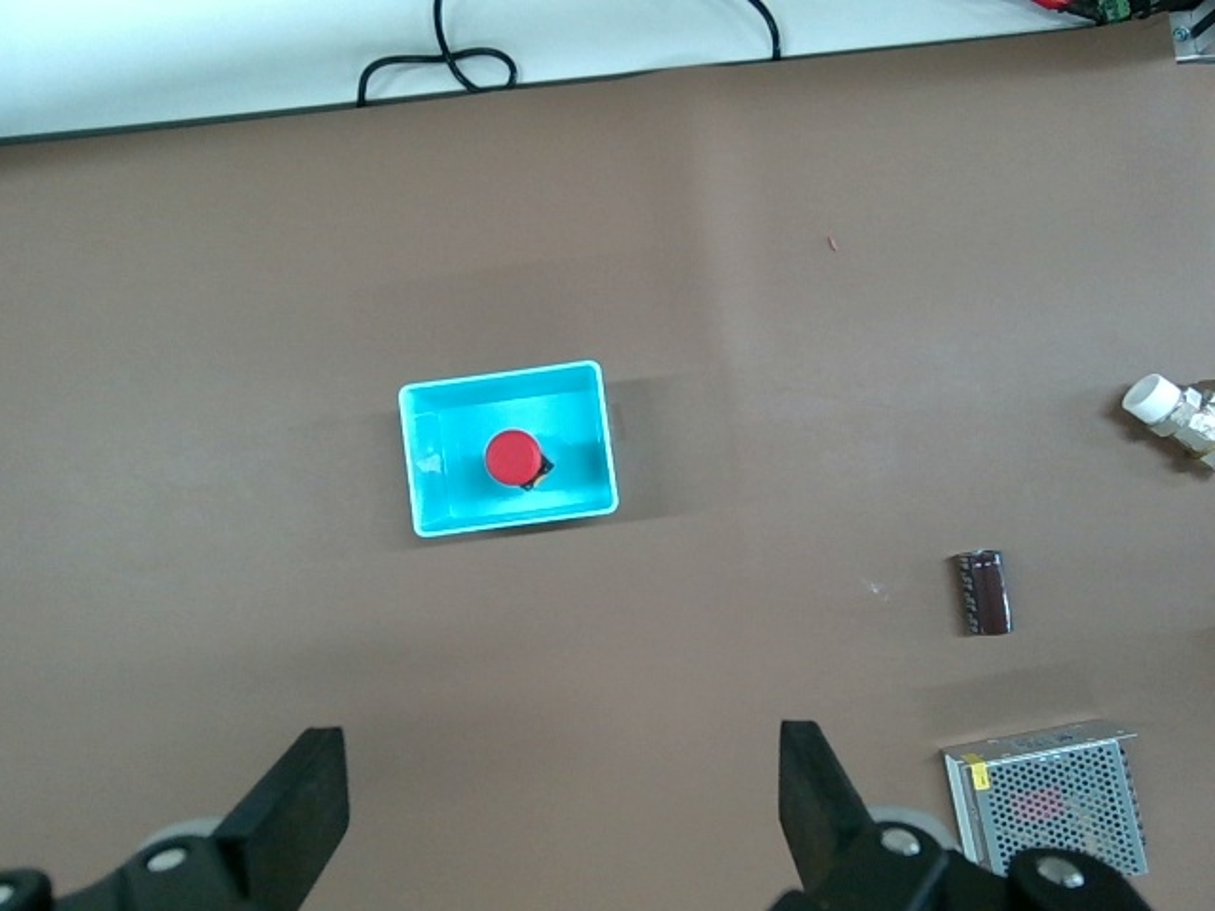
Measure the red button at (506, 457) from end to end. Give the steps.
Physical size: about 3.9 cm
Edges: (485, 457), (542, 457)
Size in pixels = 542 - 485 = 57 px
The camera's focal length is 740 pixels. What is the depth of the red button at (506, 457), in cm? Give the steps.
Distance = focal length * physical size / size in pixels = 740 * 3.9 / 57 = 50.6 cm
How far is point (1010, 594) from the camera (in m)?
0.570
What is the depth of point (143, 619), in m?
0.585
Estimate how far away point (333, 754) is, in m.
0.144
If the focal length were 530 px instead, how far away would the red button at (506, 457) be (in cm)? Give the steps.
Distance = focal length * physical size / size in pixels = 530 * 3.9 / 57 = 36.3 cm
